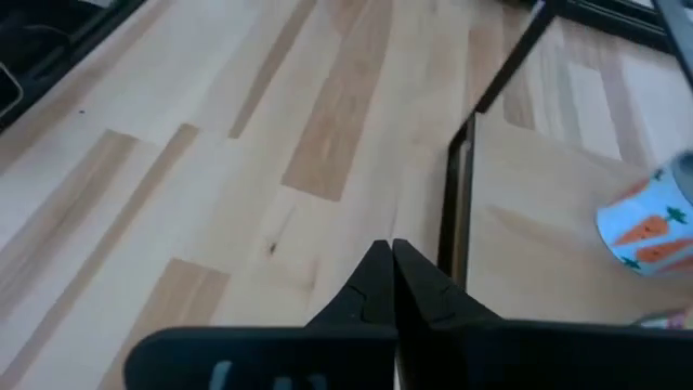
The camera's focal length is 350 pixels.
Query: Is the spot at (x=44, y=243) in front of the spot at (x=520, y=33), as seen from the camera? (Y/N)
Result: Y.
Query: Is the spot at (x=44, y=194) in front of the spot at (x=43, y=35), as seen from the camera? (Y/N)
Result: Y.
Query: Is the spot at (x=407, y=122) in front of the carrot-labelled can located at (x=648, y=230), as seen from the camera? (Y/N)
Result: N.
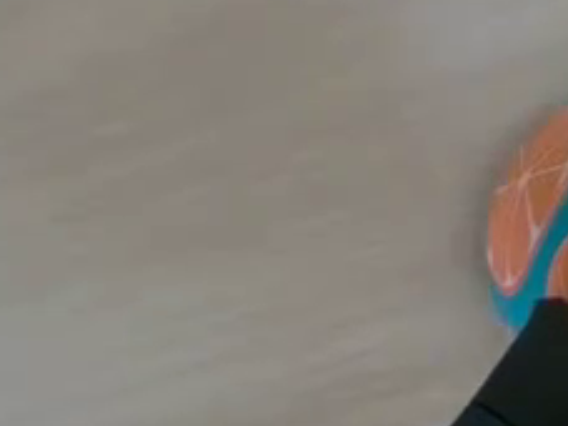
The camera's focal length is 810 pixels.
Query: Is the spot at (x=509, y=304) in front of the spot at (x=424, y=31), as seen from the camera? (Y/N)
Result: Y.
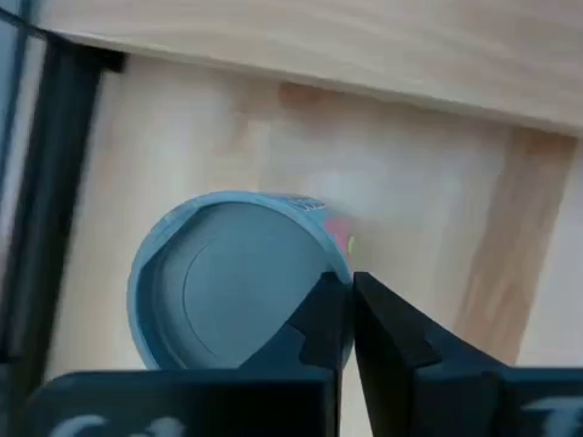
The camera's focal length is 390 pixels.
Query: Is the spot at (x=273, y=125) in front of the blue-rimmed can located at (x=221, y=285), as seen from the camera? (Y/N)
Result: N.
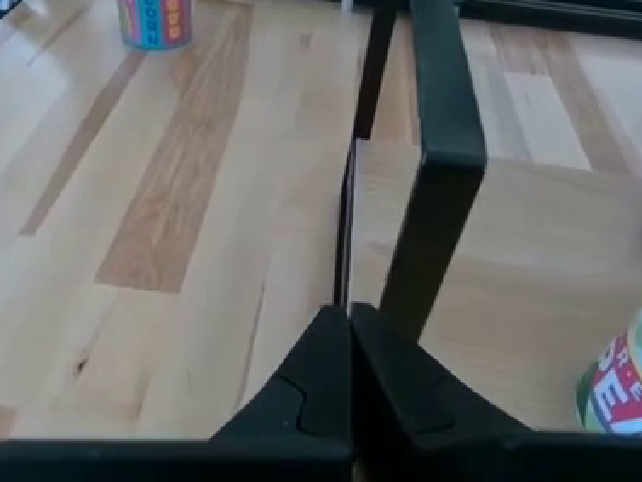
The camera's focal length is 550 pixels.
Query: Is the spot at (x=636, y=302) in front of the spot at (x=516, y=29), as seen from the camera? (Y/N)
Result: Y.
